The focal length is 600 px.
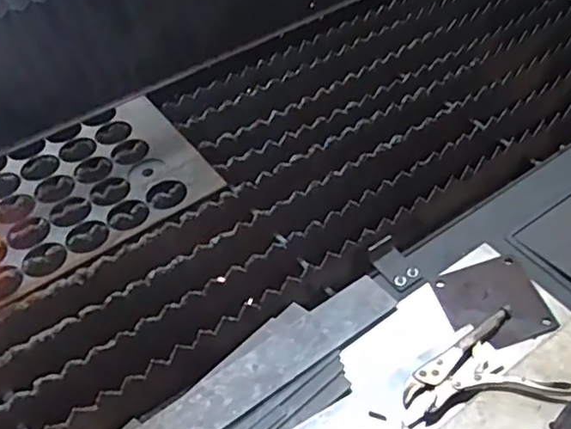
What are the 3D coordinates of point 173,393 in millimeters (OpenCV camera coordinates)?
(-171, 275, 941)

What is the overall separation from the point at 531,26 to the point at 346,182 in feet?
1.94

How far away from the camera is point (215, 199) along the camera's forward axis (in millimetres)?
1137

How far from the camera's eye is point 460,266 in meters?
0.94

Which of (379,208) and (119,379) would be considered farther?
(379,208)

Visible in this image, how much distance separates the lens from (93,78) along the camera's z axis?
116.5 centimetres

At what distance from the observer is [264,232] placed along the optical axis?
1103 mm

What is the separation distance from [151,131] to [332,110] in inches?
14.82

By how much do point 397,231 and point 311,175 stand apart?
212 millimetres

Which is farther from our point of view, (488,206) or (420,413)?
(488,206)

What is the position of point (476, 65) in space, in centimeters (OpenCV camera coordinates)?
(40.8, -31.8, 126.7)

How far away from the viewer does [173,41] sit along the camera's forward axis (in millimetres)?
1192

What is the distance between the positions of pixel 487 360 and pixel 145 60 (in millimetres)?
828

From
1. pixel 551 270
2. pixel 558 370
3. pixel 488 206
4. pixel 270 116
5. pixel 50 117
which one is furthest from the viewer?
pixel 270 116

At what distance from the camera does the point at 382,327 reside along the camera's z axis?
0.89m

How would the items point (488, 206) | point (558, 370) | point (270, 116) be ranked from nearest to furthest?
point (558, 370), point (488, 206), point (270, 116)

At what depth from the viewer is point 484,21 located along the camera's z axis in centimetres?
137.6

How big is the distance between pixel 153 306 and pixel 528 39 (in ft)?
3.15

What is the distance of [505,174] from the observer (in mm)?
1116

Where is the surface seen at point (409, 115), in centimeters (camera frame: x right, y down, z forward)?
(25.3, -20.1, 121.7)

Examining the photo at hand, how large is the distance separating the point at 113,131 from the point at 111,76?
0.504ft

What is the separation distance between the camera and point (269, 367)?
2.868 ft

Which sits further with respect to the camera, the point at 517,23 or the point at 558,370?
the point at 517,23
